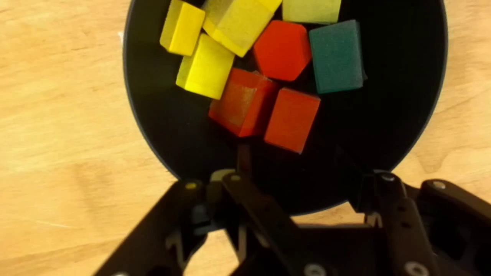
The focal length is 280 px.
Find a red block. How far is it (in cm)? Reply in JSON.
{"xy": [282, 46], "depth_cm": 17.8}
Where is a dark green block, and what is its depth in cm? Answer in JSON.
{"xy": [335, 38], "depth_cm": 17.2}
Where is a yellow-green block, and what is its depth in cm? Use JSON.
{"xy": [185, 17], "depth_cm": 15.2}
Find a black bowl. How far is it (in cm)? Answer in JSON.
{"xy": [372, 118], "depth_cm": 18.9}
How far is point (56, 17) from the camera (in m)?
0.198
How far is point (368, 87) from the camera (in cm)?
19.4
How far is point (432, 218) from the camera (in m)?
0.116
